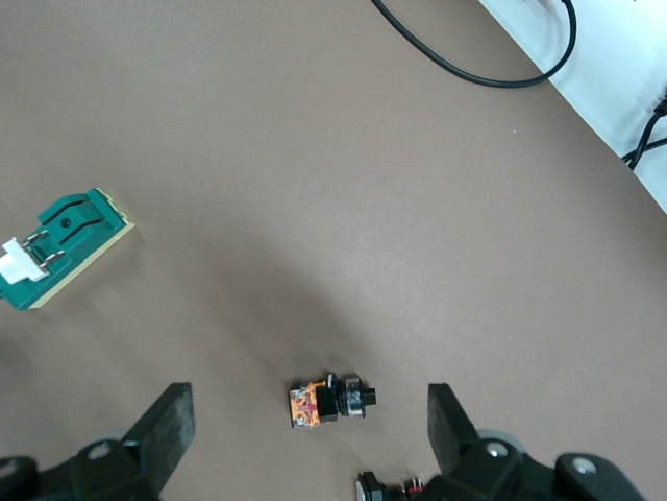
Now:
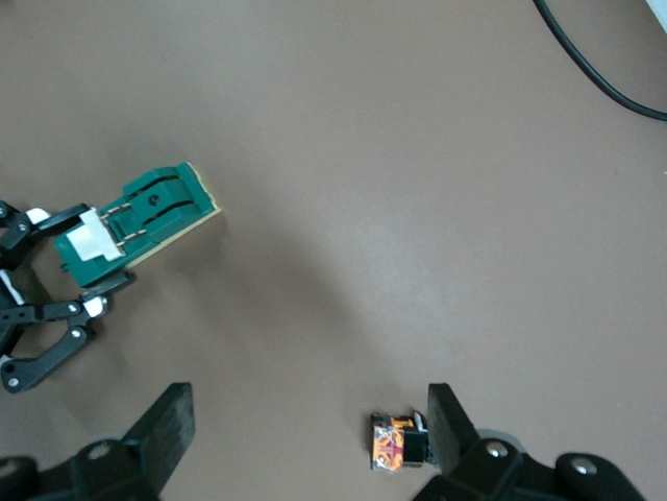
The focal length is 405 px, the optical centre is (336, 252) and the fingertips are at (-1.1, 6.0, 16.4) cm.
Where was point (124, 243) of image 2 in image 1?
[46, 264]
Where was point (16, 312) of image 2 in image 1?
out of view
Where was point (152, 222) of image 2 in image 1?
[67, 242]
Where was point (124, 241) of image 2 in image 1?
[46, 262]
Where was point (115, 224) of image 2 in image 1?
[38, 250]
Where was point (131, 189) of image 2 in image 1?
[45, 217]
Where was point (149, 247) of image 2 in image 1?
[73, 265]
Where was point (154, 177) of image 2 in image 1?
[64, 204]
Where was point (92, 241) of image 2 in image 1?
[15, 265]
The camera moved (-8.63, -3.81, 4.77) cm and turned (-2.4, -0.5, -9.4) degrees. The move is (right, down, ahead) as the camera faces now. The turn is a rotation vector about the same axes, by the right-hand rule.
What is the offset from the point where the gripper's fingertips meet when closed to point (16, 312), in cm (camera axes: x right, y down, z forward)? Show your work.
Same point in image 1: out of view, so can't triangulate
Estimated depth ~ 28.4 cm
Right of the camera ~ -22.8 cm
Down from the camera ~ 4.3 cm
Offset = (right, down, depth) - fingertips = (-22.8, 4.3, 28.4) - (-1.1, 6.0, 16.4) = (-21.7, -1.7, 12.0) cm
Between the fingers? no
